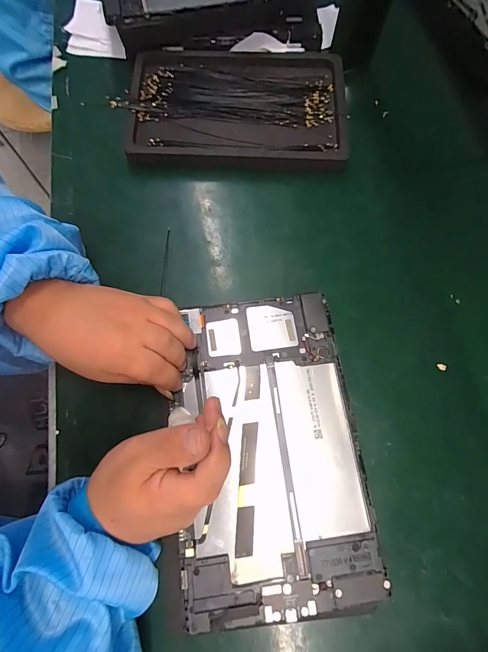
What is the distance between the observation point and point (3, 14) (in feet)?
2.02

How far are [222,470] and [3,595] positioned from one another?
13.7 centimetres

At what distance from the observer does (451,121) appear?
421mm

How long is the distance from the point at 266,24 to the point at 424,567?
58.3 centimetres

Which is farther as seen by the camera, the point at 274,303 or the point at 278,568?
the point at 274,303

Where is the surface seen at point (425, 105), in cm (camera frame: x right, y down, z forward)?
(23.2, -28.1, 42.6)

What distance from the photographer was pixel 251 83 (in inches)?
16.03

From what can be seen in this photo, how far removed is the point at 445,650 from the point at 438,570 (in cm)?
5.0

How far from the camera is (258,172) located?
37.7 centimetres

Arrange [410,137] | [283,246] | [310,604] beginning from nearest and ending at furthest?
[310,604]
[283,246]
[410,137]

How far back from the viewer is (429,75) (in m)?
0.43

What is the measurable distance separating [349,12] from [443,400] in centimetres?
51.0

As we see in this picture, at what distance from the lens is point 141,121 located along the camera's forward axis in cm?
38.1

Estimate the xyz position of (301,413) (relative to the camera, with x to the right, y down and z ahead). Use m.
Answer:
(0.048, 0.073, 0.280)

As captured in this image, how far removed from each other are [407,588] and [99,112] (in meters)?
0.55

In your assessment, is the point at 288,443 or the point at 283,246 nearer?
the point at 288,443

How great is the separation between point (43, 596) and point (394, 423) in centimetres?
28.4

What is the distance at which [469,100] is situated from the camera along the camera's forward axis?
43.0 cm

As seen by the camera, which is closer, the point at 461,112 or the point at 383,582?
the point at 383,582

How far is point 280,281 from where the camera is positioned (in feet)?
1.16

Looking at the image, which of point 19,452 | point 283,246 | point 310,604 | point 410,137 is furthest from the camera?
point 410,137

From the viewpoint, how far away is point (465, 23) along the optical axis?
450 mm

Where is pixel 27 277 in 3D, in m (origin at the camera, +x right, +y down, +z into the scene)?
(-0.143, -0.032, 0.221)
